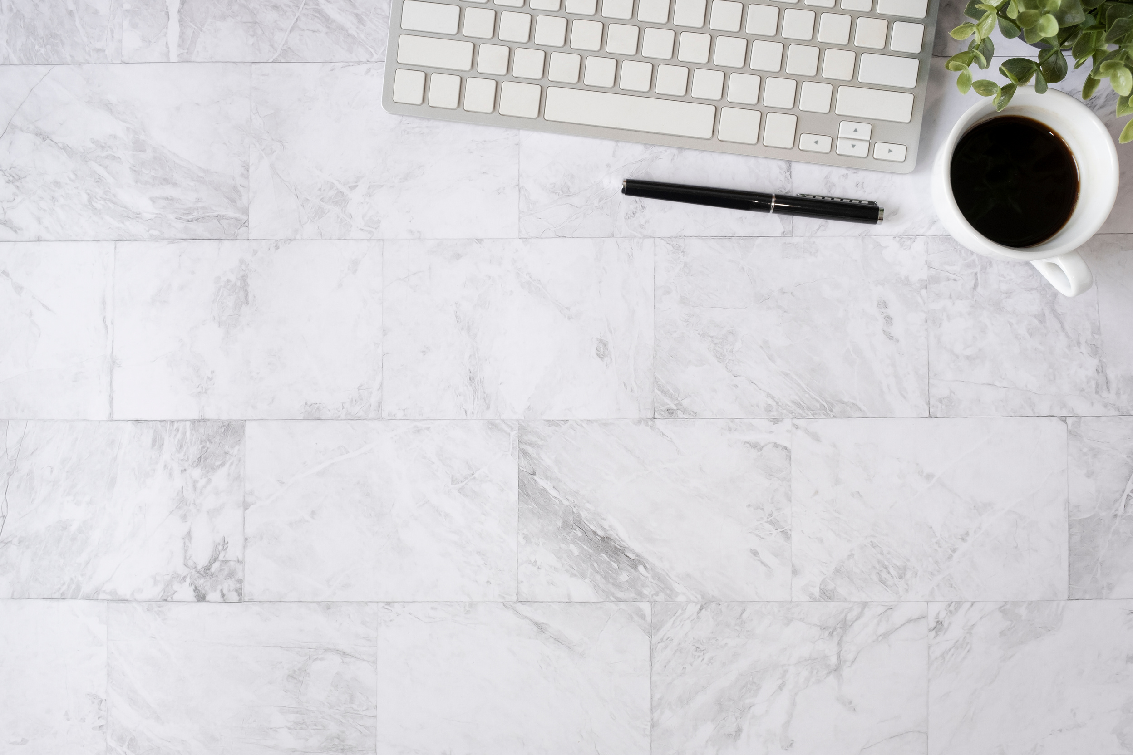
Roughly how long would you say the marble tile @ <655, 511> is? Answer in a sentence.
Answer:
The physical length of the marble tile @ <655, 511> comes to roughly 14.9 cm.
Roughly how long would you say the black pen @ <761, 202> is? Answer in a sentence.
Answer:
The physical length of the black pen @ <761, 202> comes to roughly 14.1 cm.
Roughly how long would you say the spacebar key @ <629, 113> is? Answer in a sentence.
Answer:
The physical length of the spacebar key @ <629, 113> comes to roughly 9.0 cm.
For a 5.1 cm opening, is the mug rim @ <1032, 100> narrow enough?
Answer:
no
For my lab report, what is the width of the white coffee mug @ <1089, 186>? Answer in a sentence.
Answer:
Measured across, the white coffee mug @ <1089, 186> comes to 9.3 cm.
Determine the physical width of the black pen @ <761, 202>. Answer in a sentence.
Answer:
For the black pen @ <761, 202>, the width is 1.0 cm.
